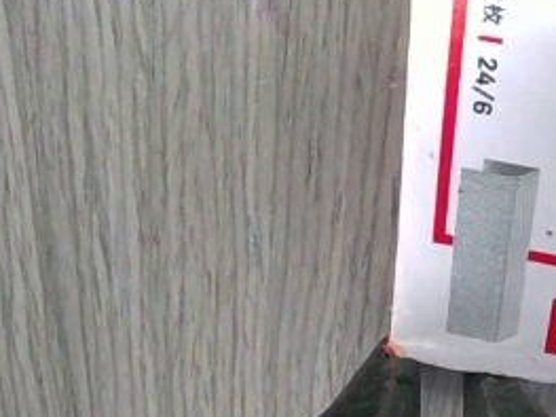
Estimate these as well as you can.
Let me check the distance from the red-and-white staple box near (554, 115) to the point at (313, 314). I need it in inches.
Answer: 2.4
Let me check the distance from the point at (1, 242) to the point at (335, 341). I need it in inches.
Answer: 2.3
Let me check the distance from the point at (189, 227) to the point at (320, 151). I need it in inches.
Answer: 1.1
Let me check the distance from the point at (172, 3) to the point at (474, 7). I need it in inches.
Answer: 1.9
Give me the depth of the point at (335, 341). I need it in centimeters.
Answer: 15.3
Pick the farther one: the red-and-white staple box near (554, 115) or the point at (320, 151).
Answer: point at (320, 151)
